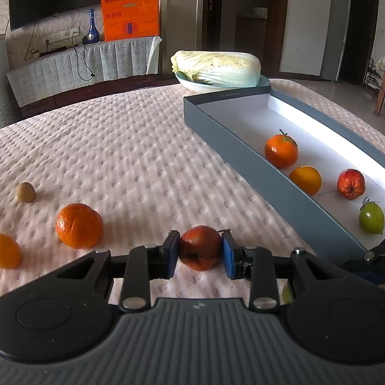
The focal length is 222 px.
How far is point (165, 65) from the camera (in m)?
1.87
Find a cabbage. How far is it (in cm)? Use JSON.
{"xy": [214, 69], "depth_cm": 40.6}
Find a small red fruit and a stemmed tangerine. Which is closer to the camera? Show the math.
Small red fruit: pixel (199, 247), depth ≈ 13.5 cm
Stemmed tangerine: pixel (281, 151), depth ≈ 22.6 cm
Depths: 13.5 < 22.6
Answer: small red fruit
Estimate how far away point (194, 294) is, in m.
0.14
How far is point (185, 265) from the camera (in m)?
0.16
